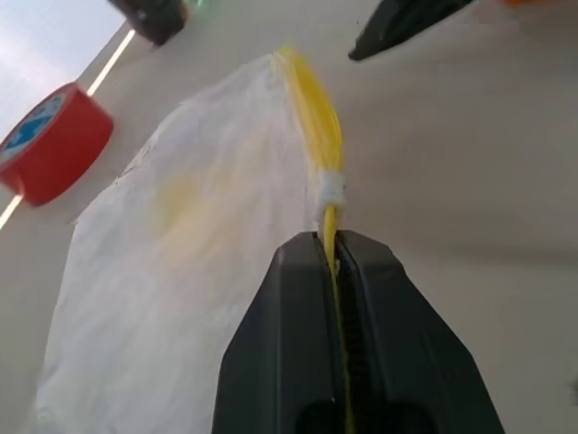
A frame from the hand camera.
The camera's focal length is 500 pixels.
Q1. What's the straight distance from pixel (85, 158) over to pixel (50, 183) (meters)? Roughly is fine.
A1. 0.04 m

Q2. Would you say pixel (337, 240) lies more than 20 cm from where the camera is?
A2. no

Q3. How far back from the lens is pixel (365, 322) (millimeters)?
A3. 69 mm

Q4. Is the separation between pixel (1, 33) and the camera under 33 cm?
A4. no

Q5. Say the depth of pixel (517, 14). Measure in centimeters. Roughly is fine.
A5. 22 cm

